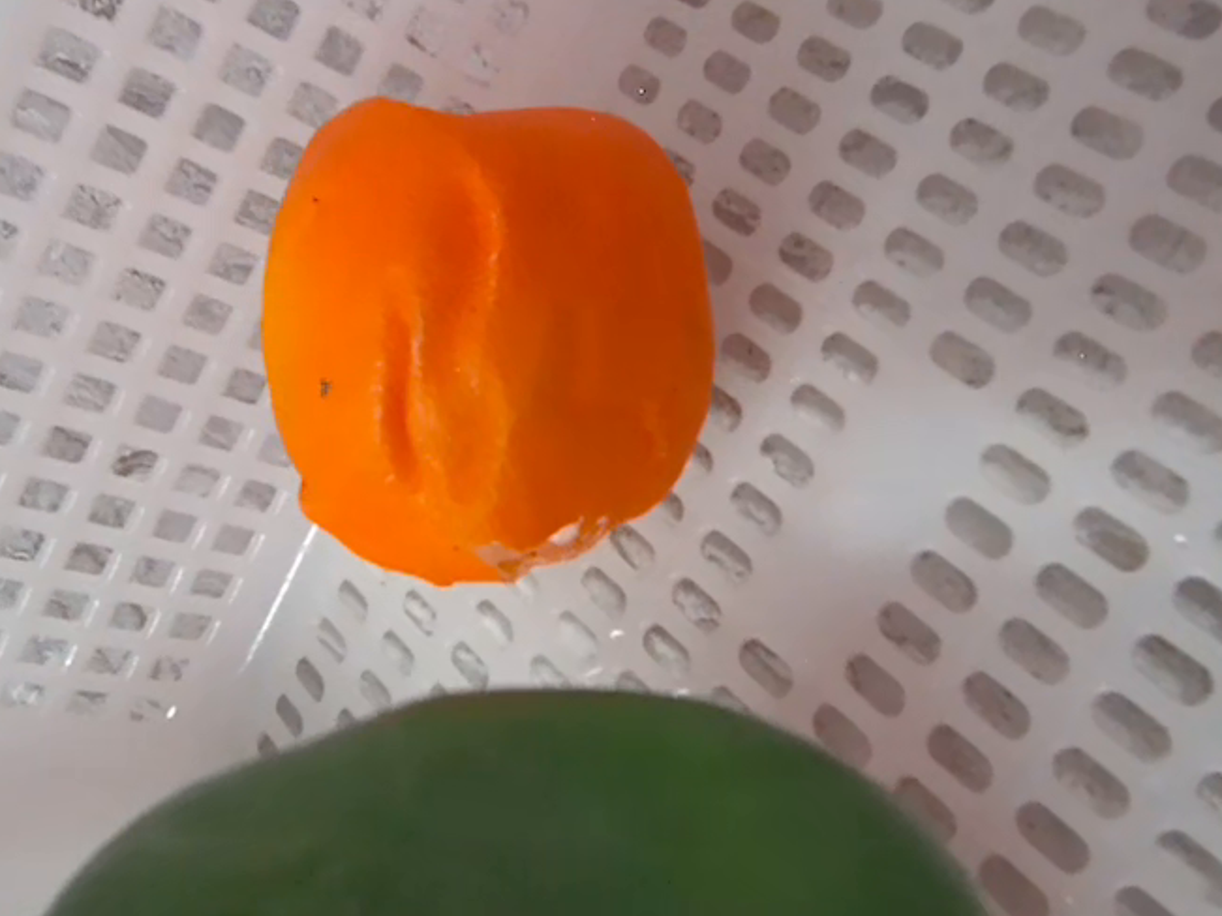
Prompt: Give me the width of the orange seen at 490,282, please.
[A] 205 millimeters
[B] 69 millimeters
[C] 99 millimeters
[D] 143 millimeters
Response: B

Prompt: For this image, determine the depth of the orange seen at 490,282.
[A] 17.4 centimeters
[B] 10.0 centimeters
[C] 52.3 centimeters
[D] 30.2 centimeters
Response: A

